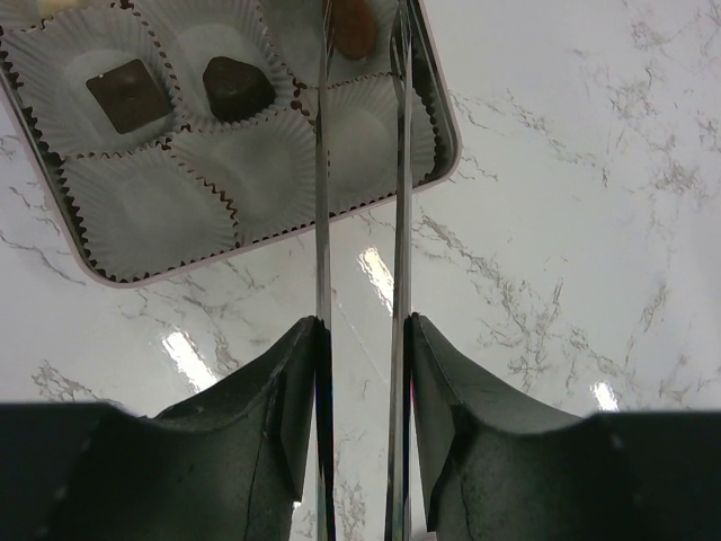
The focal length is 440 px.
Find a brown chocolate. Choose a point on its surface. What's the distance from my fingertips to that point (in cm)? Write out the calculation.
Where the fingertips would meet: pixel (361, 327), depth ~ 14.9 cm
Brown chocolate: pixel (354, 21), depth ~ 22.7 cm
Forward = object depth - fingertip depth = 22.7 - 14.9 = 7.8 cm
Right of the fingertips ~ -0.5 cm
Down from the fingertips ~ -14.8 cm
Distance = sqrt(forward**2 + right**2 + down**2) = sqrt(7.8**2 + (-0.5)**2 + (-14.8)**2) = 16.7 cm
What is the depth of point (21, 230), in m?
0.221
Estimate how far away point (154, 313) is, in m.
0.242
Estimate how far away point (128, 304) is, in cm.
23.8
